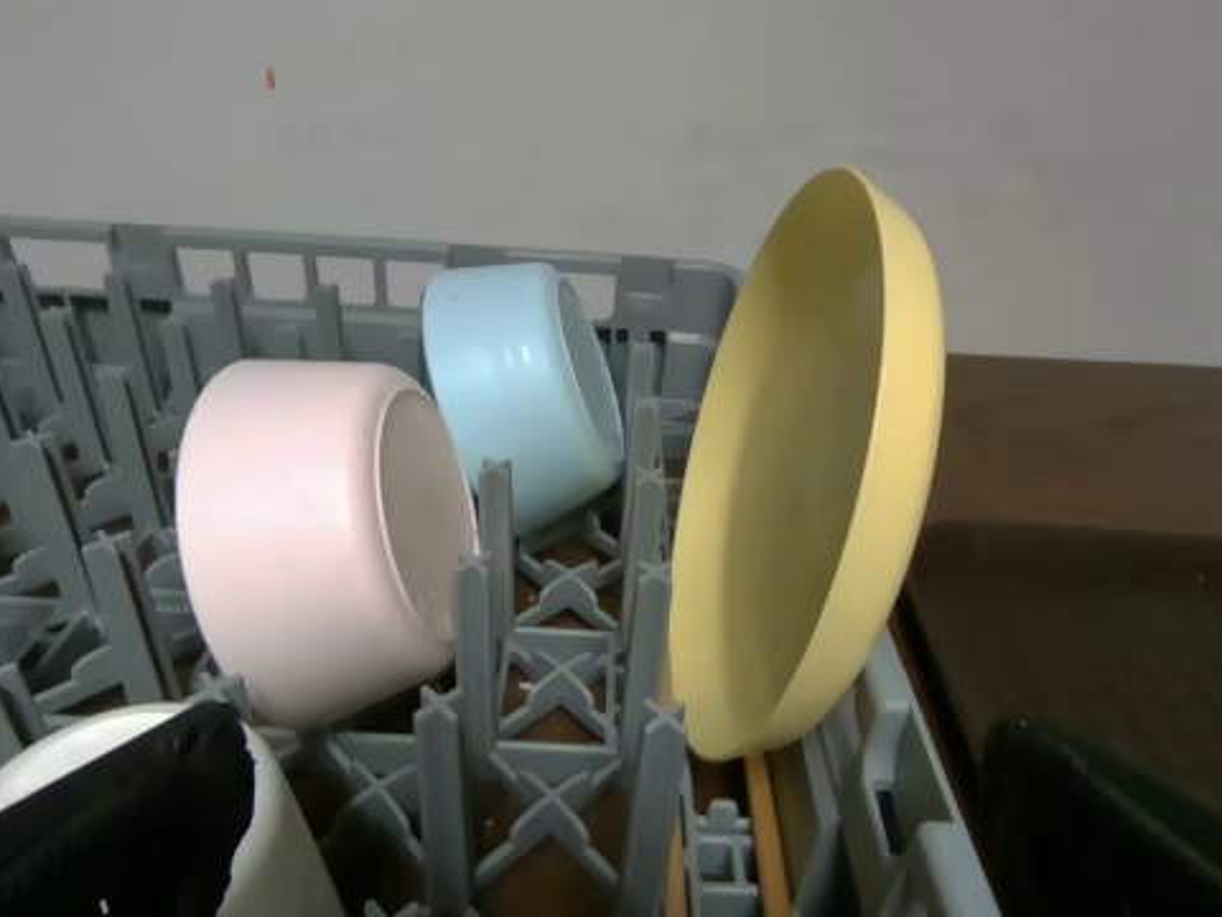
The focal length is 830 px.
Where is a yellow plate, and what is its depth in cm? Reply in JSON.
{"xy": [818, 421], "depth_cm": 28.1}
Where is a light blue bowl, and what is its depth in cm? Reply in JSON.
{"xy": [512, 347], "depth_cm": 31.2}
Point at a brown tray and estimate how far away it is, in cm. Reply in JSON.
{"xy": [1215, 653], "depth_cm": 36.0}
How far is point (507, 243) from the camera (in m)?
0.584
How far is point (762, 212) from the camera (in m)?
0.578
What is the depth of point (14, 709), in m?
0.196
